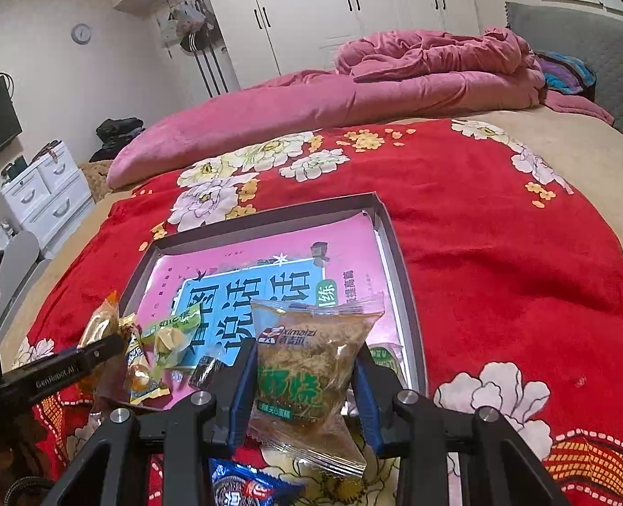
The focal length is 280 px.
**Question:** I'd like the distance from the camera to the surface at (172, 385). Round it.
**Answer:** 21 centimeters.

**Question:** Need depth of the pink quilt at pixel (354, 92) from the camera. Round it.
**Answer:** 57 centimeters.

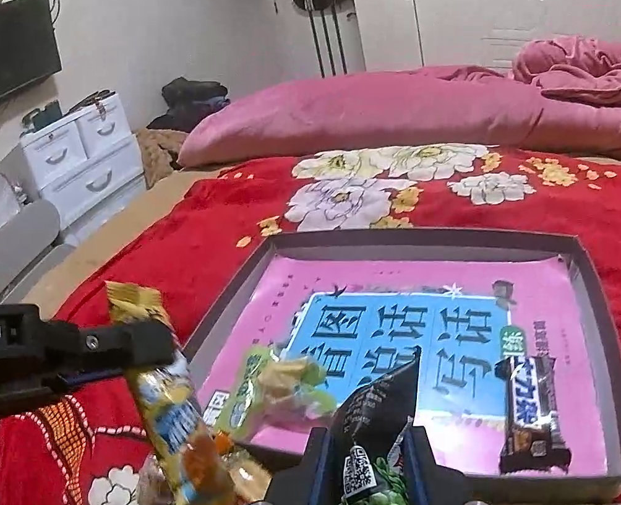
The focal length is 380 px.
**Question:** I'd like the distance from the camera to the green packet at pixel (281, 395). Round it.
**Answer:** 23 centimeters.

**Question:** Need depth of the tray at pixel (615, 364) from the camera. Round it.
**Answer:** 17 centimeters.

